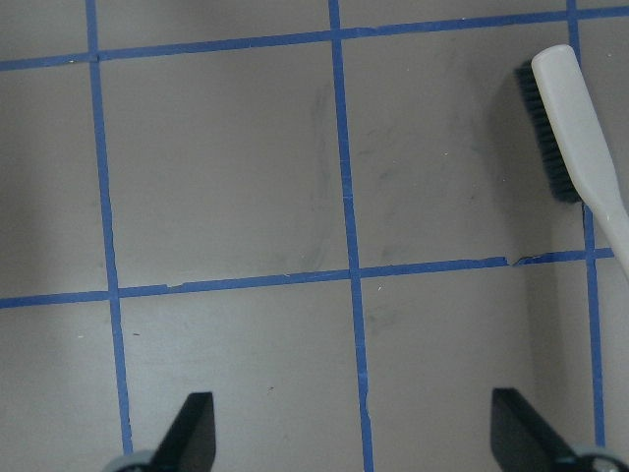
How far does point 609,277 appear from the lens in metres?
0.458

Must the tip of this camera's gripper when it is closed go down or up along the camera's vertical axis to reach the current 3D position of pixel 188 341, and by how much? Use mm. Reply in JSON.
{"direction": "down", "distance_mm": 51}

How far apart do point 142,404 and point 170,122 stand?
0.288 meters

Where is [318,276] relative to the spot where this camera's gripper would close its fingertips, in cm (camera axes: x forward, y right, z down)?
(30.0, -1.2, -1.6)

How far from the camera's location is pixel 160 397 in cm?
46.4

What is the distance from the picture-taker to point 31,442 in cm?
46.6

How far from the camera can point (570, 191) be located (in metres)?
0.455

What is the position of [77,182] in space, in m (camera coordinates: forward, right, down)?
(0.457, -0.245, -0.051)

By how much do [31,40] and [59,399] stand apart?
1.197ft

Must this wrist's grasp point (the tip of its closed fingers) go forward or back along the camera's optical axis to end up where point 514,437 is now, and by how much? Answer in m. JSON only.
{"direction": "back", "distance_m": 0.031}

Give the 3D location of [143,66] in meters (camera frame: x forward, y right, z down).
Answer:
(0.453, -0.176, -0.166)

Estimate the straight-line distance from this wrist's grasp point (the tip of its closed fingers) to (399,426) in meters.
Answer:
0.342

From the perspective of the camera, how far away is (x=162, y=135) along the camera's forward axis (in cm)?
45.5

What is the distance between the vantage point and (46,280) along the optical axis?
0.460 metres

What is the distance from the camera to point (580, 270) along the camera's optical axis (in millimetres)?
458

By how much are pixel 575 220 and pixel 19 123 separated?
0.568 meters

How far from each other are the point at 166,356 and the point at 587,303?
0.431m

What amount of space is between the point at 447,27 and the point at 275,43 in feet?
0.563

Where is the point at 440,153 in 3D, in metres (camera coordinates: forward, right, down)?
(0.455, 0.121, -0.079)

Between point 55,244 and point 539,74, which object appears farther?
point 55,244

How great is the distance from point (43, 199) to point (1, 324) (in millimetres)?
137

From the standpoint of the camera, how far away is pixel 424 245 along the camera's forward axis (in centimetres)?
45.8

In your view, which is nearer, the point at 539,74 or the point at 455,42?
the point at 539,74

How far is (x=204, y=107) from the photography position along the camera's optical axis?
454 mm

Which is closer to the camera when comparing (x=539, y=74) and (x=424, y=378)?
(x=539, y=74)
